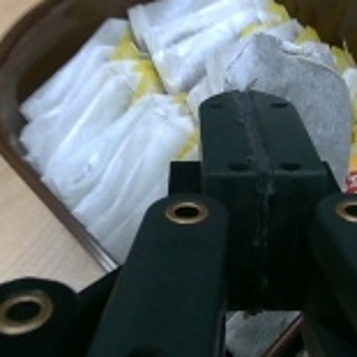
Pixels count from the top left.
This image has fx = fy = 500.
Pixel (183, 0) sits 20 centimeters from the camera.
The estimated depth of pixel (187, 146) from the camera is 17 centimeters.
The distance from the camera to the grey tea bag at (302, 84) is 16 centimeters.
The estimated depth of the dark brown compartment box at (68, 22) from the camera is 18 centimeters.
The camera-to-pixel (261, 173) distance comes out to 9 centimeters.
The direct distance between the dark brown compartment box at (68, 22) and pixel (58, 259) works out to 9 centimeters.
